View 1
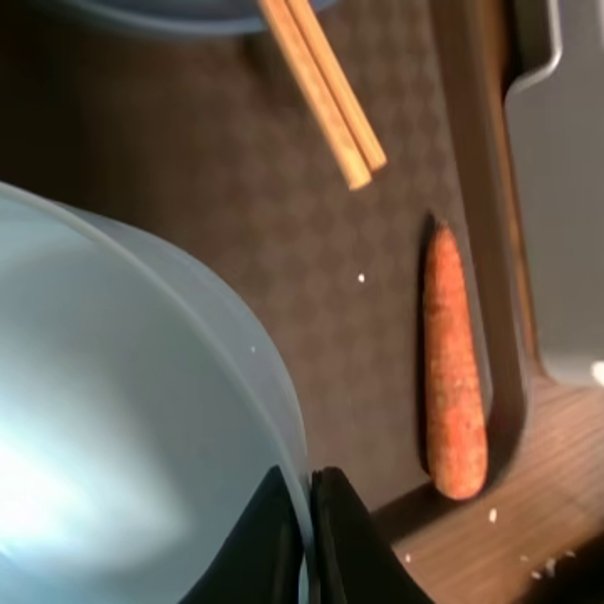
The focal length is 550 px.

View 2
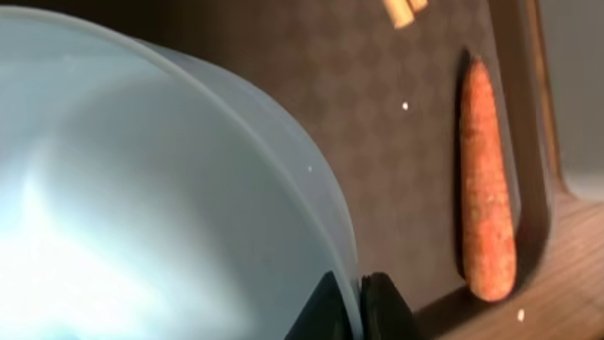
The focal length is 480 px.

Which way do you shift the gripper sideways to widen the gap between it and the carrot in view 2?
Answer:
left
